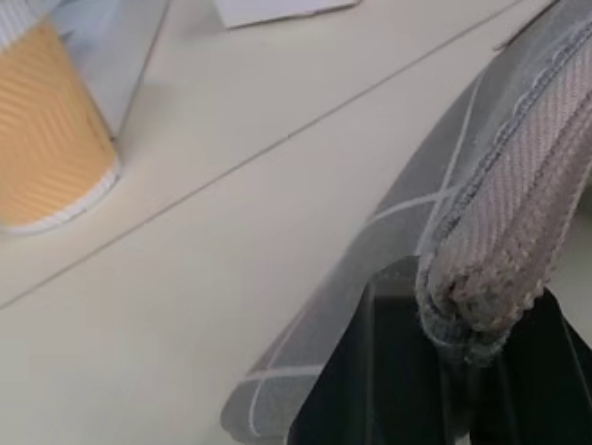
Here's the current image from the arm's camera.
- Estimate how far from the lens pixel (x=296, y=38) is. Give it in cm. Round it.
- ~36 centimetres
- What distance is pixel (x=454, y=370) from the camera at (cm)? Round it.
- ~7 centimetres
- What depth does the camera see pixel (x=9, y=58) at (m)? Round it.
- ~0.27 metres
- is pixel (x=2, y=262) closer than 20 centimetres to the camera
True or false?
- false
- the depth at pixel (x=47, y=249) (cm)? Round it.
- ~29 centimetres
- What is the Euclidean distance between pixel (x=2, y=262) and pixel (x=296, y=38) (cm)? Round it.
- ~17 centimetres
